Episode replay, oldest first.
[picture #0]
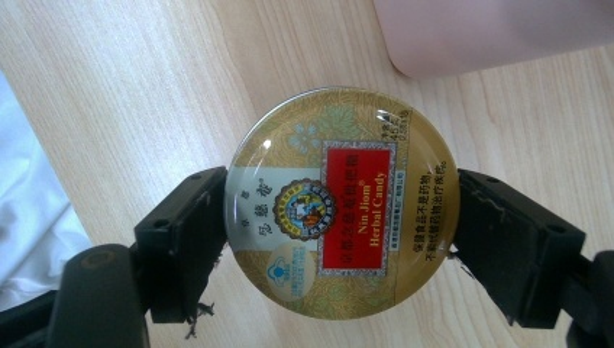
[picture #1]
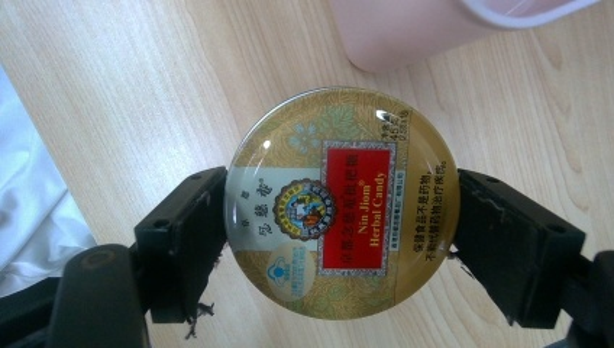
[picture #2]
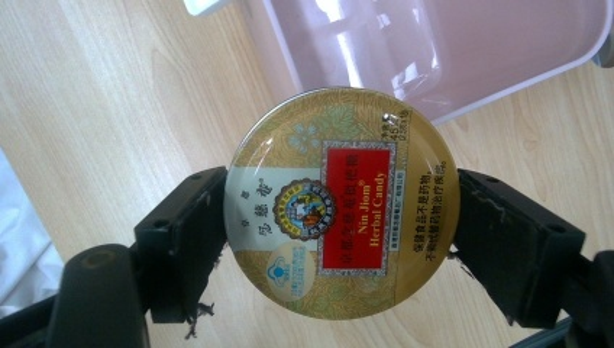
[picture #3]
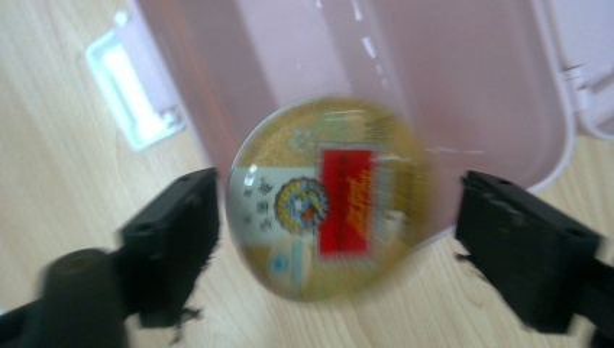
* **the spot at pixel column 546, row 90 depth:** 14.9 centimeters.
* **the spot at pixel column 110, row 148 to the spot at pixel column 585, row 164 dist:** 41.7 centimeters.
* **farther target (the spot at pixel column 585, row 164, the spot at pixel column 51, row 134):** The spot at pixel column 585, row 164.
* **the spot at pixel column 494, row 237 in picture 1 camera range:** 7.7 centimeters.
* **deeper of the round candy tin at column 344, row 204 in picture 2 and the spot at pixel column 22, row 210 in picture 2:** The spot at pixel column 22, row 210 in picture 2.
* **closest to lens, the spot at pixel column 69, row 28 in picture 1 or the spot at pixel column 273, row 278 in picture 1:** The spot at pixel column 273, row 278 in picture 1.
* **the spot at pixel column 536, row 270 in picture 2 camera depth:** 6.5 centimeters.
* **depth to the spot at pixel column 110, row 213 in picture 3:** 23.2 centimeters.
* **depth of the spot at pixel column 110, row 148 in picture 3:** 22.7 centimeters.
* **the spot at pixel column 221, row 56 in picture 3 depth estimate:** 23.2 centimeters.
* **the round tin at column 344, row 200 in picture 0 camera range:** 8.1 centimeters.
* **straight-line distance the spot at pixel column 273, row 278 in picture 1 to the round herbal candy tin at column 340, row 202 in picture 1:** 2.8 centimeters.
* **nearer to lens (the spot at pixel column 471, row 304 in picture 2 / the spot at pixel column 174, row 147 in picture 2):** The spot at pixel column 174, row 147 in picture 2.
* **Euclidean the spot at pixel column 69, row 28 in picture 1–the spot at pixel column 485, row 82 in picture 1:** 27.4 centimeters.
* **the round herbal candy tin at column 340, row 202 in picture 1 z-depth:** 8.3 centimeters.
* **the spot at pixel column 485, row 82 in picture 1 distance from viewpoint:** 22.5 centimeters.
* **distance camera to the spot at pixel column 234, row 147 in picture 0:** 18.3 centimeters.
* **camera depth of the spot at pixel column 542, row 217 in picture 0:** 6.8 centimeters.
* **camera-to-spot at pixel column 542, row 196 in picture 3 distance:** 29.6 centimeters.
